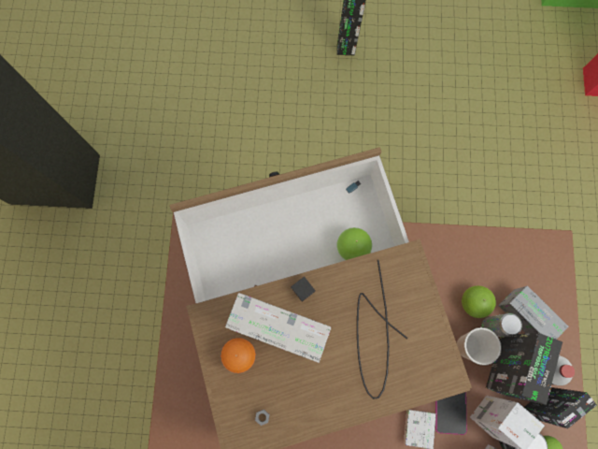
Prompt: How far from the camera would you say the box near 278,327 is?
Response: The camera is 0.89 m from the box near 278,327.

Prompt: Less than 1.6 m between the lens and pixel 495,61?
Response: Nope

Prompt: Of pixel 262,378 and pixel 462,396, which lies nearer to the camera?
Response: Pixel 262,378 sits closer.

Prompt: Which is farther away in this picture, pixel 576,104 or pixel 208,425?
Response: I think pixel 576,104.

